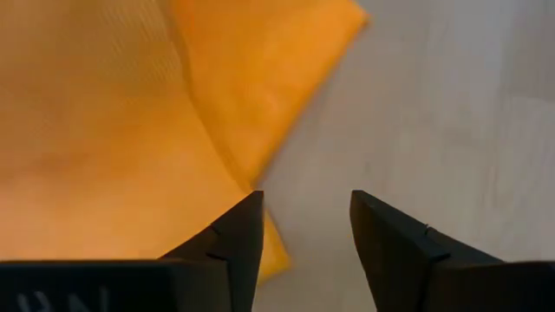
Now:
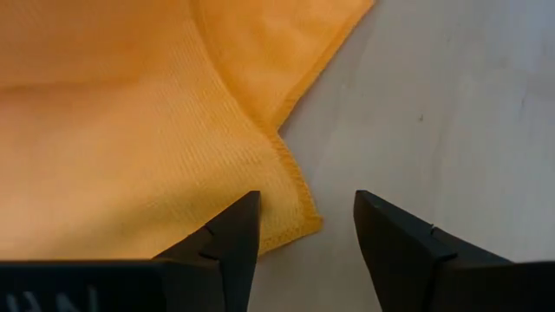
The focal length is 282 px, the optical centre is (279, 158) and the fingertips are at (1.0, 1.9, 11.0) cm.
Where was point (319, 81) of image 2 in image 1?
[289, 137]
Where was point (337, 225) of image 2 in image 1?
[304, 262]
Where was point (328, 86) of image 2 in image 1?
[296, 140]
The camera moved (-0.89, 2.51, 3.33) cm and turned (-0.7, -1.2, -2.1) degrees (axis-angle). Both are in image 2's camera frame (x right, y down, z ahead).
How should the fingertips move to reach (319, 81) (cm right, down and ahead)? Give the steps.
Match in image 1: (289, 137)
Lens distortion: small
Corrected for the turn = (289, 137) rotated by (0.7, 1.2, 2.1) degrees = (296, 134)
Disparity in y = 134 - 81 = 53 px
Pixels from centre = 134 - 158 = -24 px
Depth = (focal length * move down - pixels from centre * move ahead) / disparity = (282 * 2.51 - (-24) * 3.33) / 53 = (707.82 - (-79.92)) / 53 = 787.74 / 53 = 14.9 cm
Right of the camera = (x - centre x) * depth / focal length = (319 - 279) * 14.9 / 282 = 2.1 cm
Down from the camera = (y - centre y) * depth / focal length = (81 - 158) * 14.9 / 282 = -4.1 cm
From the fingertips = (right, down, depth) - fingertips = (2.1, -4.1, 14.9) - (1.0, 1.9, 11.0) = (1.1, -6.0, 3.9) cm
Is that point where the fingertips would close? no
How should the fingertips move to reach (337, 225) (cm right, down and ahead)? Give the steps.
Match in image 1: (304, 262)
Lens distortion: small
Corrected for the turn = (304, 262) rotated by (0.7, 1.2, 2.1) degrees = (306, 259)
Disparity in y = 259 - 225 = 34 px
Pixels from centre = 259 - 158 = 101 px
Depth = (focal length * move down - pixels from centre * move ahead) / disparity = (282 * 2.51 - 101 * 3.33) / 34 = (707.82 - 336.33) / 34 = 371.49 / 34 = 10.9 cm
Right of the camera = (x - centre x) * depth / focal length = (337 - 279) * 10.9 / 282 = 2.2 cm
Down from the camera = (y - centre y) * depth / focal length = (225 - 158) * 10.9 / 282 = 2.6 cm
From the fingertips = (right, down, depth) - fingertips = (2.2, 2.6, 10.9) - (1.0, 1.9, 11.0) = (1.2, 0.7, -0.1) cm
Is that point where the fingertips would close? yes
